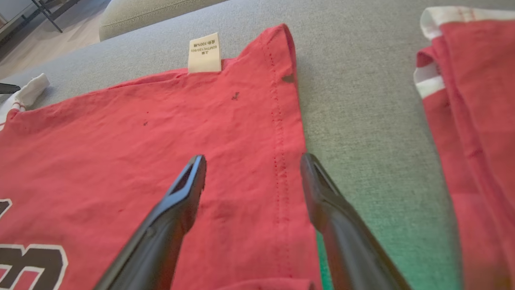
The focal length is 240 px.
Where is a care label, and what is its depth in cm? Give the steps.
Position in the image: (204, 52)
Opposite edges: (188, 53), (220, 52)
Size in the image = sqrt((220 - 188)^2 + (53 - 52)^2) = 32 px
Real size ≈ 2.7 cm
Distance from the camera = focal length * real size / size in the image = 240 * 2.7 / 32 = 20.2 cm
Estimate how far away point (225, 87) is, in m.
0.170
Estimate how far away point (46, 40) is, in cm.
172.5
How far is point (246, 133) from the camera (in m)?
0.141
